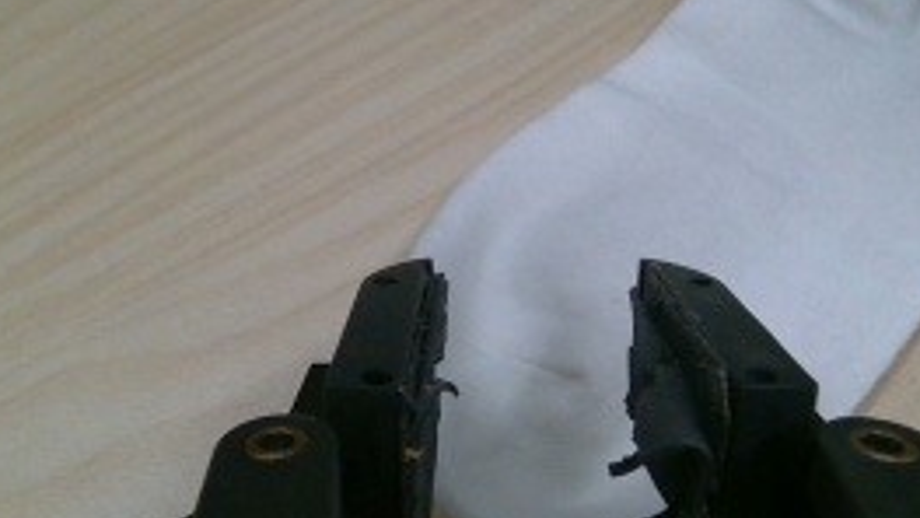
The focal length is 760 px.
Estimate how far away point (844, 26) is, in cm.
18.1
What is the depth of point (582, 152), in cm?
15.7
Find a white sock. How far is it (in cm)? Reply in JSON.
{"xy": [862, 89], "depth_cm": 17.0}
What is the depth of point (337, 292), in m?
0.14
